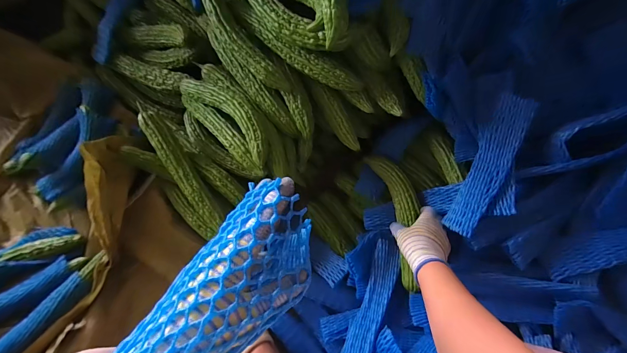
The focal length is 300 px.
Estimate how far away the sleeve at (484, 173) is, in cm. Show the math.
Opposite edges: (527, 99), (469, 237)
Actual size ≈ 24.8 cm
Size in the image = √((527 - 469)² + (237 - 99)²) = 150 px
Depth = focal length × actual size / size in the image = 300 × 24.8 / 150 = 49.6 cm
